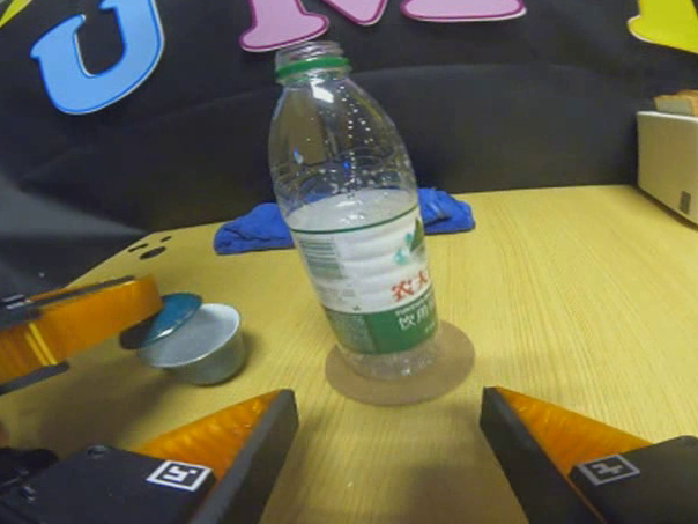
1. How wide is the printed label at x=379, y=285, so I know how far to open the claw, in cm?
6.1 centimeters.
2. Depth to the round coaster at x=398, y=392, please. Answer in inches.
9.3 inches.
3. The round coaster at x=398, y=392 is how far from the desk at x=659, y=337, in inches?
8.0 inches.
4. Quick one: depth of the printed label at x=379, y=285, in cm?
19.2 centimeters.
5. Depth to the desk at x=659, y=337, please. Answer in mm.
224 millimeters.
